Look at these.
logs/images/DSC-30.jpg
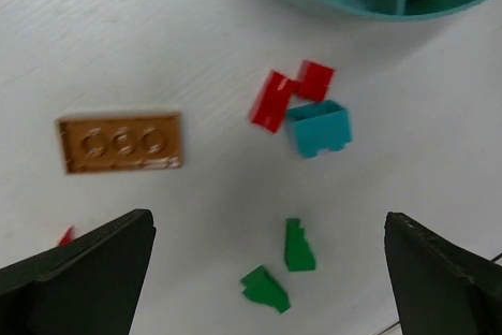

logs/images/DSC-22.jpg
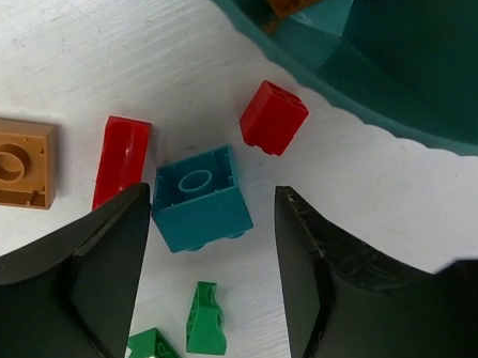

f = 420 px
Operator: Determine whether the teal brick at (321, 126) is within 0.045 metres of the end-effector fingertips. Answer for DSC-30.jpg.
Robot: No.
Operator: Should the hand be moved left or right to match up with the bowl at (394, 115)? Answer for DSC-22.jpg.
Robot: right
